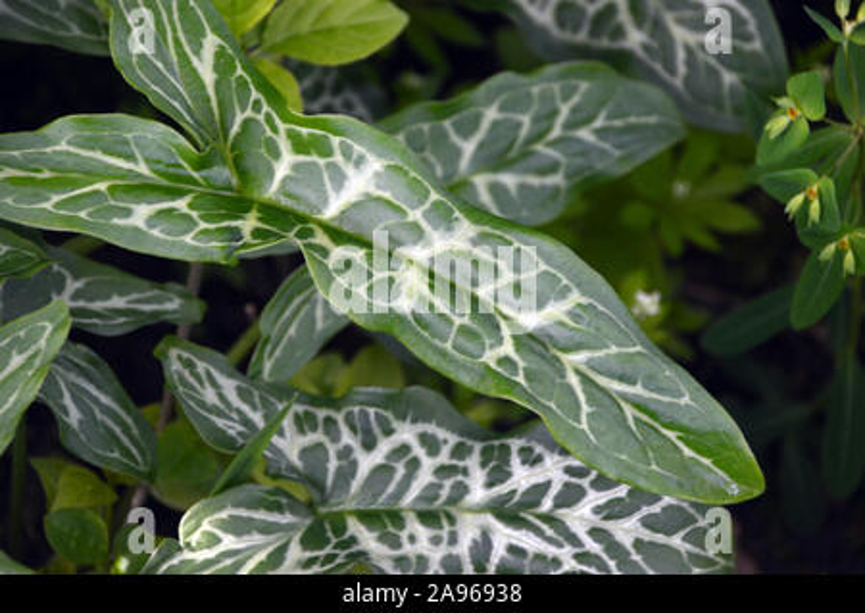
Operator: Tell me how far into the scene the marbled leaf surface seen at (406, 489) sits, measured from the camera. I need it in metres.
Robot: Somewhere near 0.378 metres.
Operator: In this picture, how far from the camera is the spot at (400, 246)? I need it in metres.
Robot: About 0.339 metres.
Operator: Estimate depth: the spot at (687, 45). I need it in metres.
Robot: 0.419 metres.
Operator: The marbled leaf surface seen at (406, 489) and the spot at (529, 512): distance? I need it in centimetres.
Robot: About 3.5 centimetres, straight-line.
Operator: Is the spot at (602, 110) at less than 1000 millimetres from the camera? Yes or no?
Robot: yes
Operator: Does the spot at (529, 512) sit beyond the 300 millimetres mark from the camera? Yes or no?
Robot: yes
